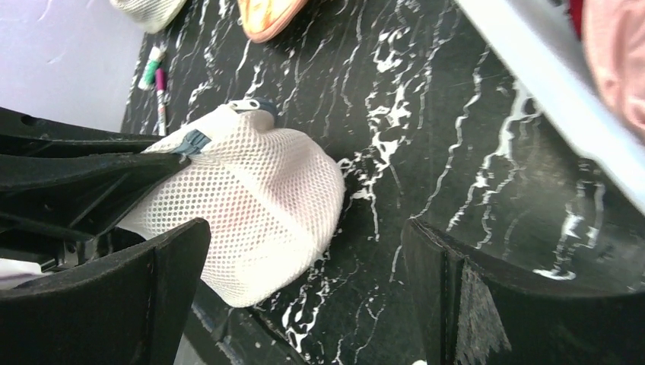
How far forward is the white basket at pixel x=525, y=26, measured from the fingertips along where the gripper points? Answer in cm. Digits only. 7.6
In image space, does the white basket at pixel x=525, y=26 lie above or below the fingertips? above
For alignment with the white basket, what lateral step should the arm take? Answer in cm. right by 10.7
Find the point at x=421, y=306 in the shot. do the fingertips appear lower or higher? higher
